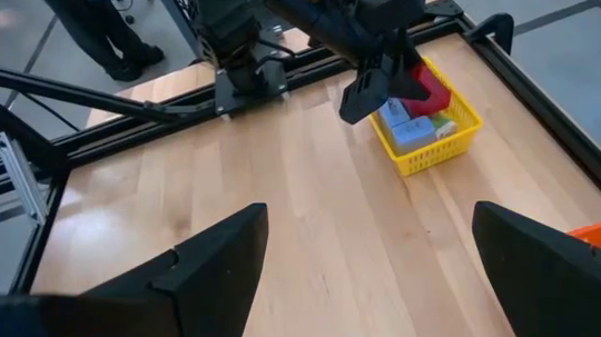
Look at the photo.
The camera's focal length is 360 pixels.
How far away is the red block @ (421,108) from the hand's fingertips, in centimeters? Around 34.5 cm to the red block @ (421,108).
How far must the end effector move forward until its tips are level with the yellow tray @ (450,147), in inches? I'd say 12.1 in.
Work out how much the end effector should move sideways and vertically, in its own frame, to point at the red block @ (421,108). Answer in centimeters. You'd move 8.5 cm right and 4.2 cm down.
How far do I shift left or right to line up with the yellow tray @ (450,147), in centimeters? Looks like 11.7 cm right.
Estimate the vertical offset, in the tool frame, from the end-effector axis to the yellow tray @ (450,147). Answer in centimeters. Go 8.3 cm down.
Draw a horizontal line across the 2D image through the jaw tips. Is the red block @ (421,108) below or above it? In the 2D image, the red block @ (421,108) is above the jaw tips.
